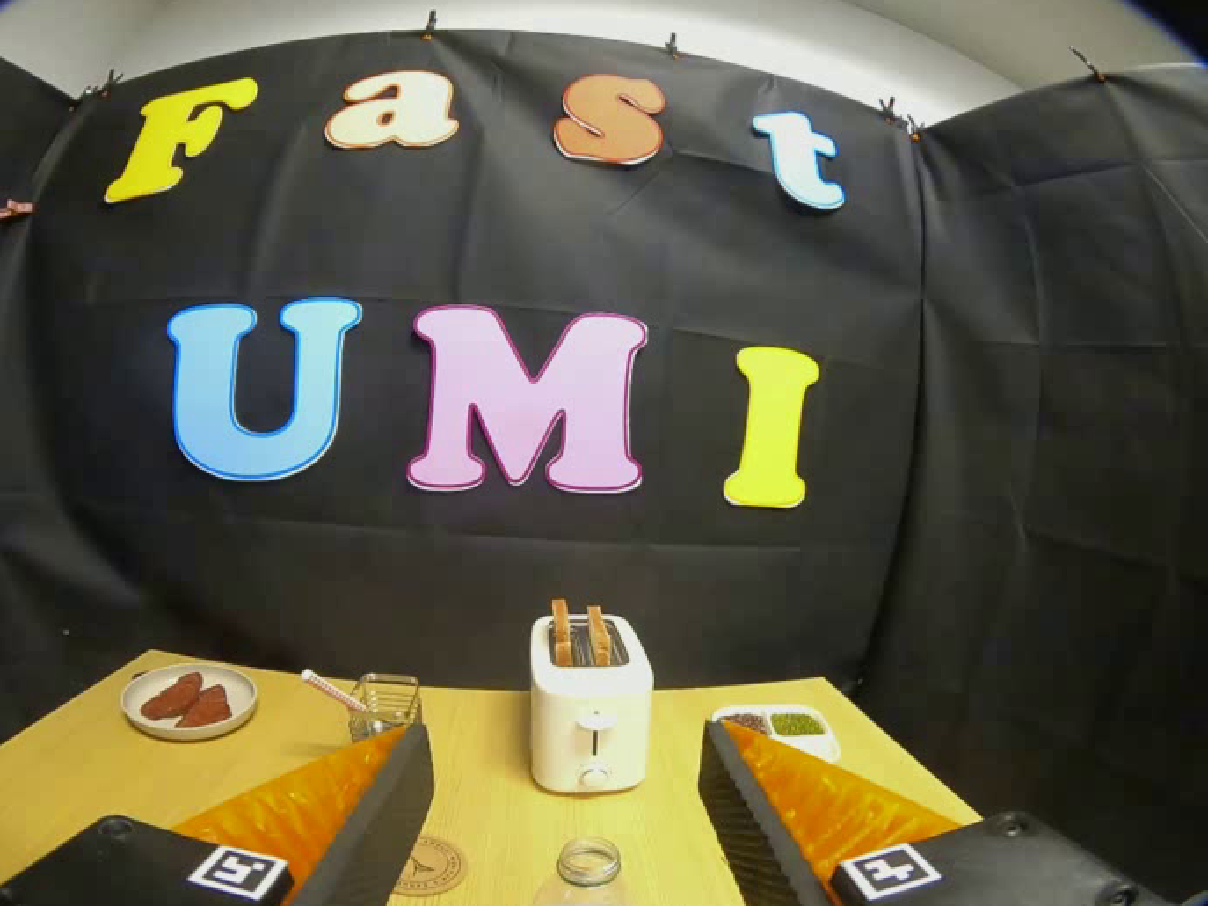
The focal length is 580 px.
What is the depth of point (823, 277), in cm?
86.6
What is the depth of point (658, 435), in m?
0.865
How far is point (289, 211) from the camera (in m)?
0.740
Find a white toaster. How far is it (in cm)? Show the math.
Pixel: (588, 699)
Endpoints: (531, 703), (649, 703)
Size in the image = 649 - 531 = 118 px
Physical size ≈ 11.5 cm
Distance = focal length * physical size / size in the image = 580 * 11.5 / 118 = 56.5 cm
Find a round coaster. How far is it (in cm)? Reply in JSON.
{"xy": [440, 862], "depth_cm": 40.5}
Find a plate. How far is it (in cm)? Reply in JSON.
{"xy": [150, 681], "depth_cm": 62.8}
